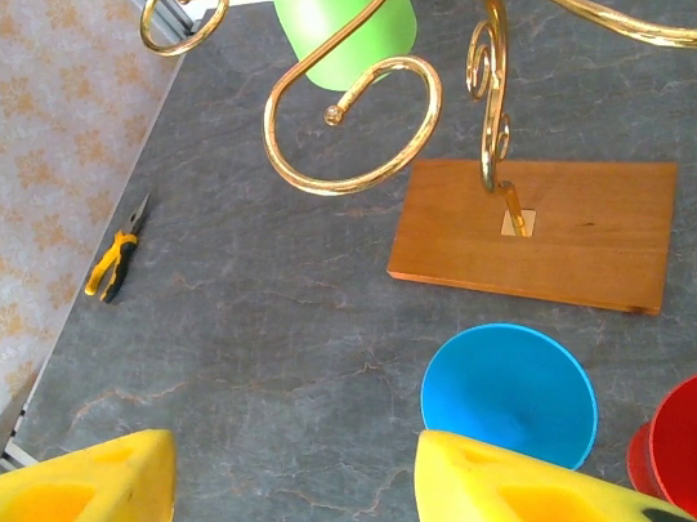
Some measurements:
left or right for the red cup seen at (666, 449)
right
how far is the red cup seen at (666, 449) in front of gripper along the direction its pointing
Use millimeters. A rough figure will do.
about 104 millimetres
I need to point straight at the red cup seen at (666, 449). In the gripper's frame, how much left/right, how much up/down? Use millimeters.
right 174 millimetres and down 108 millimetres
